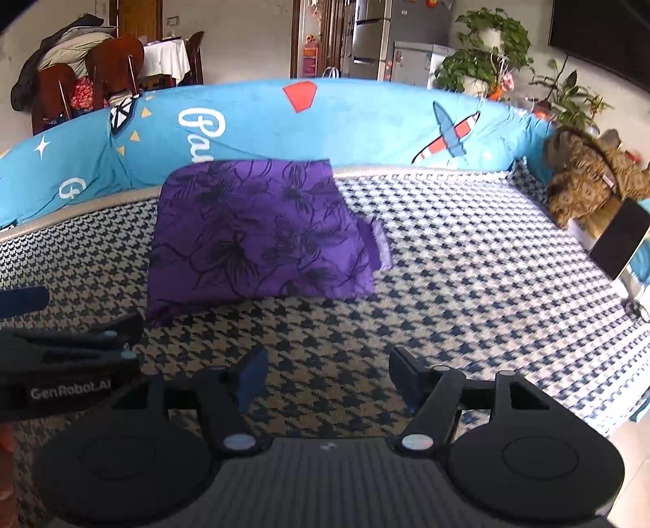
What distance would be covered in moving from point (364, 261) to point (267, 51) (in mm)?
4215

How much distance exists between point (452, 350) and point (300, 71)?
4615 millimetres

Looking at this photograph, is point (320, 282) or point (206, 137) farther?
point (206, 137)

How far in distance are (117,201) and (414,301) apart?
1.672ft

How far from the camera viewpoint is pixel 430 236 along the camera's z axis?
40.2cm

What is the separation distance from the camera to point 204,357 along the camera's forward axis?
0.259m

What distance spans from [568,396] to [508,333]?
104 mm

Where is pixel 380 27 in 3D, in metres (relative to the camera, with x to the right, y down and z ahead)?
(0.393, -1.903, 1.641)

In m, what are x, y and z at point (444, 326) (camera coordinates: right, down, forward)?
(0.121, 0.046, 0.295)

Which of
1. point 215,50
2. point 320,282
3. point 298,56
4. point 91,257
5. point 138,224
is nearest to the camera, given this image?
point 320,282

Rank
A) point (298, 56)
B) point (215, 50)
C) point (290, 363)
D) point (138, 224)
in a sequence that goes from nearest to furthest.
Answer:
point (290, 363) → point (138, 224) → point (215, 50) → point (298, 56)

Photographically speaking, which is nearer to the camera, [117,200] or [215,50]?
[117,200]

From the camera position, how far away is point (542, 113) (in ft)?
3.630

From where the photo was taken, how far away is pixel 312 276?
301mm

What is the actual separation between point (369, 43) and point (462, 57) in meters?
0.994

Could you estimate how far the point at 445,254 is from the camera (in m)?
0.378

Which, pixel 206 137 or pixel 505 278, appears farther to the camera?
pixel 206 137

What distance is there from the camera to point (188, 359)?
257 mm

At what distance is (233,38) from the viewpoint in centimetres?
283.7

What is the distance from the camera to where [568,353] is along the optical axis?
0.262m

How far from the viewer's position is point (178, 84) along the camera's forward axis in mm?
1471

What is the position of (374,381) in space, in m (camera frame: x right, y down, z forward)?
(0.041, 0.087, 0.250)
